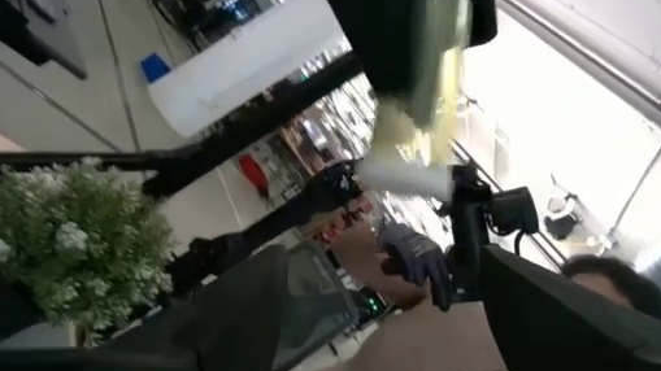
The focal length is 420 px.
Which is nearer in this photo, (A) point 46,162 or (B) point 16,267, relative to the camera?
(B) point 16,267

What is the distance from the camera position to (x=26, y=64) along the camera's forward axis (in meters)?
2.656

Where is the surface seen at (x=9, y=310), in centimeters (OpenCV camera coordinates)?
(-31.6, 12.4, 42.2)

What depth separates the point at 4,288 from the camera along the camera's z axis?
0.413 meters

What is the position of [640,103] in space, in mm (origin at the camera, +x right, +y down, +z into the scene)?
(1860, -494, 2429)

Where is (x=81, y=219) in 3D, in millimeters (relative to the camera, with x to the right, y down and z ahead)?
(-240, 33, 412)

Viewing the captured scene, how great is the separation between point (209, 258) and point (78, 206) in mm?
439

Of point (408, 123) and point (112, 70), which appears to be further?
point (112, 70)

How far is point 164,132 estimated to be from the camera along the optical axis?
13.628ft

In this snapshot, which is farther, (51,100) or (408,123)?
(51,100)

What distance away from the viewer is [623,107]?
9.460ft

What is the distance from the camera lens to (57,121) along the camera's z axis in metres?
2.640

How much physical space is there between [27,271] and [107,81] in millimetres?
3818

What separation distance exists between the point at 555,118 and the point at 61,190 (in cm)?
397.6

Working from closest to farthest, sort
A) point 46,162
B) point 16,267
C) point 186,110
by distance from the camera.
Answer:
point 16,267
point 46,162
point 186,110

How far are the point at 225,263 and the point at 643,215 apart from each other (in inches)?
147.30

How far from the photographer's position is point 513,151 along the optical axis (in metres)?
4.520

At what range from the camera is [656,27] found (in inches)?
96.47

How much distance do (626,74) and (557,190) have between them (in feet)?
6.195

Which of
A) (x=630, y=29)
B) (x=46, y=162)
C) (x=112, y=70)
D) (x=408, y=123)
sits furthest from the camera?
(x=112, y=70)

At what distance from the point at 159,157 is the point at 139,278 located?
22.1 cm

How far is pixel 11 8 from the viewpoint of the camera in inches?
29.31

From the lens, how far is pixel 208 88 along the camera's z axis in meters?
4.236
